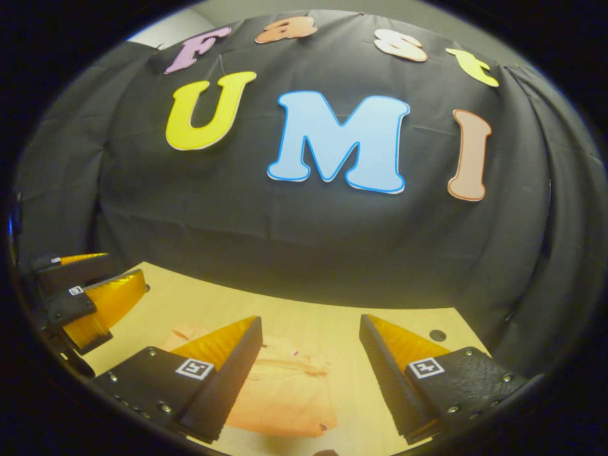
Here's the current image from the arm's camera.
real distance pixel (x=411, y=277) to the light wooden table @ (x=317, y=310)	28.1 cm
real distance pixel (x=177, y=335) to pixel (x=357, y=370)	37.4 cm
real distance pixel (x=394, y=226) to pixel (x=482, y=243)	31.8 cm
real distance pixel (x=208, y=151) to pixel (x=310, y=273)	48.3 cm
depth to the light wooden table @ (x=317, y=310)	48.4 cm
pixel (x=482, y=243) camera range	43.3 cm
